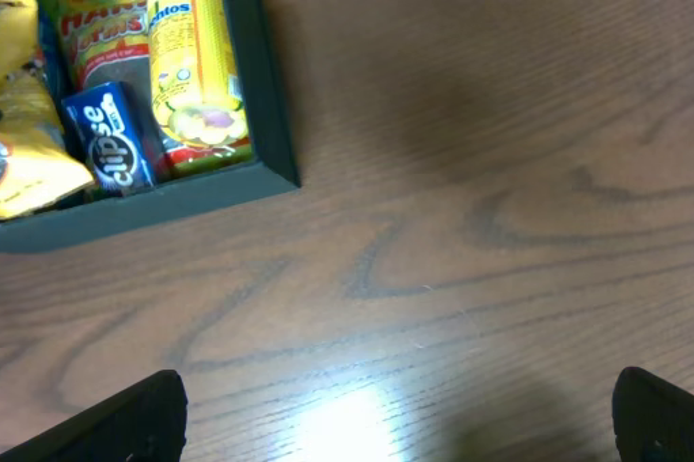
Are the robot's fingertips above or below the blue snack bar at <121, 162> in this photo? The robot's fingertips appear below the blue snack bar at <121, 162> in the photo.
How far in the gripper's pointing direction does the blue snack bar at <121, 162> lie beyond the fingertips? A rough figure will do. Roughly 19 cm.
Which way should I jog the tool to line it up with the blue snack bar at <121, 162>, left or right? Left, no doubt.
